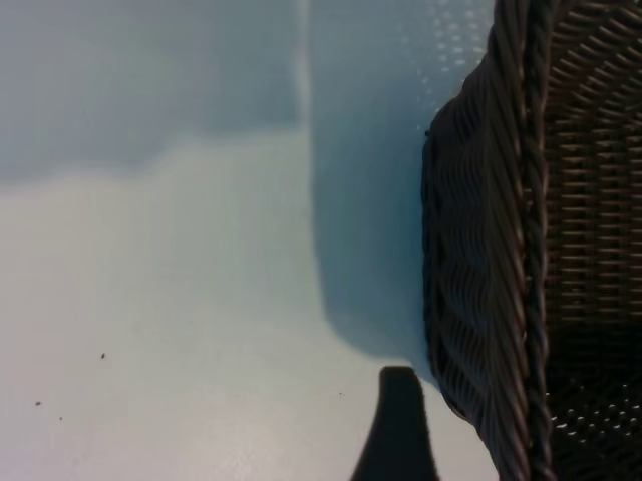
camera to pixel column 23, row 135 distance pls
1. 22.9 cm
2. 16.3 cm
2

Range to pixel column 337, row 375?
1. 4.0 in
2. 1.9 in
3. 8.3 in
3

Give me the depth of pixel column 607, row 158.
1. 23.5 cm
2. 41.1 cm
1

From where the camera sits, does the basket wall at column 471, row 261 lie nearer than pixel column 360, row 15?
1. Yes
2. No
1

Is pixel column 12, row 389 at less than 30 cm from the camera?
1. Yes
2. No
1

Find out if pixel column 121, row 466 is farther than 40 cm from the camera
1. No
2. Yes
1

